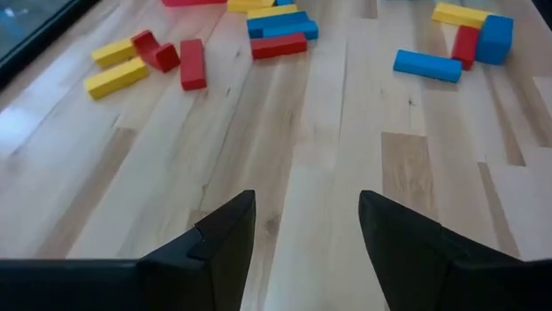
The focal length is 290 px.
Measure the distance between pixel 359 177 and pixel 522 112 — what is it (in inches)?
7.98

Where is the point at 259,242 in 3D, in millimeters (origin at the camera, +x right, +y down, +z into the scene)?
(-14, 73, 240)

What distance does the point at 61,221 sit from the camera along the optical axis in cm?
26.4

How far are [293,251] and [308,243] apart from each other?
0.014 meters

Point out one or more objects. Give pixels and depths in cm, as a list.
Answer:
- loose blocks (278, 34): 39.6 cm

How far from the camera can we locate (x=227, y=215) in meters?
0.082

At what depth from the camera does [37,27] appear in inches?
17.34

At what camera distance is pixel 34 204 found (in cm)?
27.7

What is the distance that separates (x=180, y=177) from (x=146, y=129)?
0.277 feet

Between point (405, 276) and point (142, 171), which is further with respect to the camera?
point (142, 171)

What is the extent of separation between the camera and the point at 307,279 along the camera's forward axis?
0.721 ft

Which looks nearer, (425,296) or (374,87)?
(425,296)

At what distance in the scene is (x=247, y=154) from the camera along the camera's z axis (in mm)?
295

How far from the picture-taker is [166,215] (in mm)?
260

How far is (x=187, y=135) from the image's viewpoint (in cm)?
31.6

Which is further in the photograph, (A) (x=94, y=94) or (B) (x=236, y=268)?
(A) (x=94, y=94)

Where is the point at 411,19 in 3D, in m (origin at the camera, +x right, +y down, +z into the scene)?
(0.203, -0.202, 0.422)

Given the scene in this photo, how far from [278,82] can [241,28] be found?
5.54 inches
